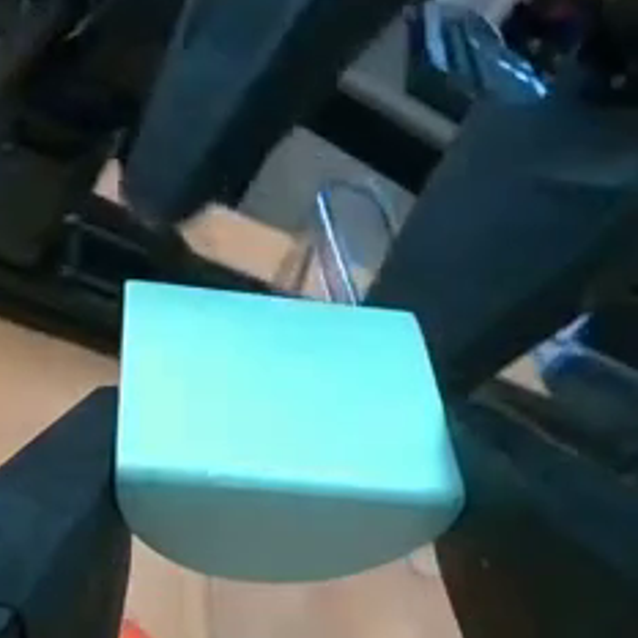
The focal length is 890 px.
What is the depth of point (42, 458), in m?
0.086
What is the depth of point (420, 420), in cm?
9.4
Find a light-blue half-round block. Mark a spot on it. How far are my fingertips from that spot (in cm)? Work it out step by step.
Where the fingertips would meet: at (273, 442), depth: about 11.0 cm
Light-blue half-round block: at (288, 483), depth: about 8.7 cm
Ahead = object depth - fingertip depth = 8.7 - 11.0 = -2.3 cm
Right of the fingertips: about -0.1 cm
Down from the fingertips: about 0.0 cm
Distance = sqrt(ahead^2 + right^2 + down^2) = sqrt((-2.3)^2 + (-0.1)^2 + 0.0^2) = 2.3 cm
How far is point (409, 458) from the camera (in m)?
0.091
